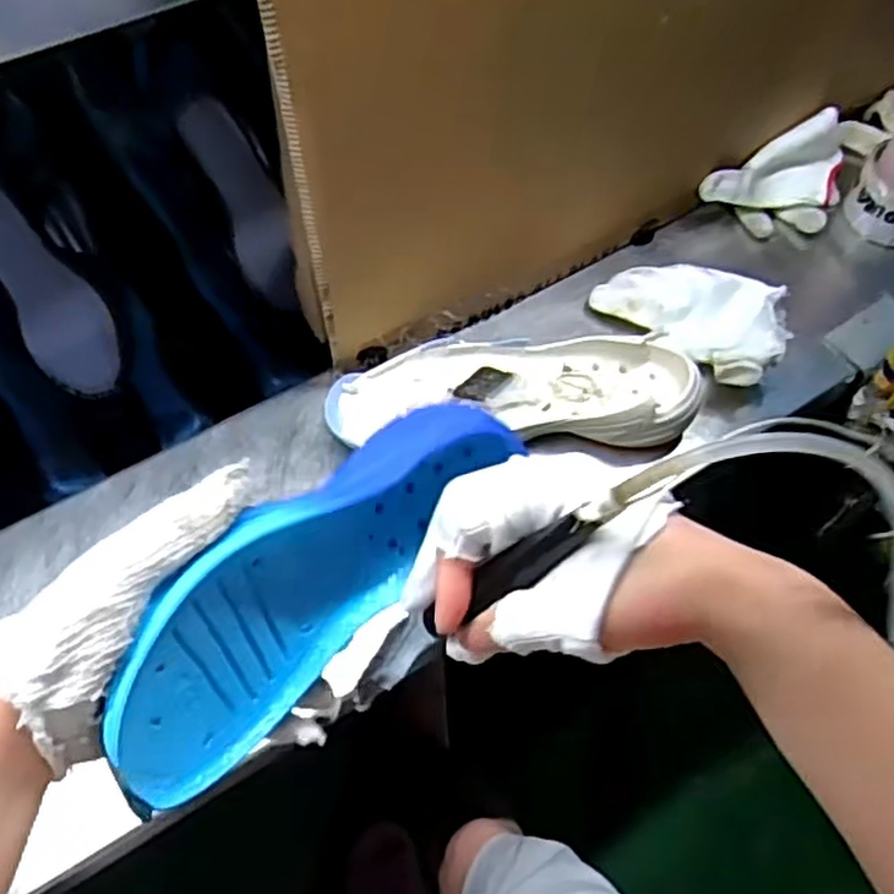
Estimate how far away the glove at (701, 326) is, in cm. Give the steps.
Edge pixels: (588, 295), (786, 347)
True size ≈ 17.5 cm
Size in the image = √((786 − 588)² + (347 − 295)²) = 205 px
Focal length ≈ 830 px
Depth = focal length × true size / size in the image = 830 × 17.5 / 205 = 70.9 cm
